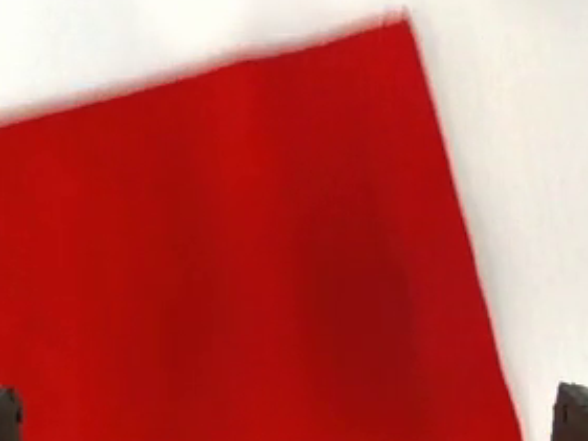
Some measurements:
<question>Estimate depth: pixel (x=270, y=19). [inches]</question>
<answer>~9.3 in</answer>
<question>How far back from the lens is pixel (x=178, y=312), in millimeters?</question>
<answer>~222 mm</answer>
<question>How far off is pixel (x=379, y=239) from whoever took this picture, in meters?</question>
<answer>~0.230 m</answer>
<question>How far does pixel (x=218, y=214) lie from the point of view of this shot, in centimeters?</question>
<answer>~22.7 cm</answer>
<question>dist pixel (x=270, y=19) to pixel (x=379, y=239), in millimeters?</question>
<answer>~63 mm</answer>
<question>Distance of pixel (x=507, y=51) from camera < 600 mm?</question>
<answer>Yes</answer>
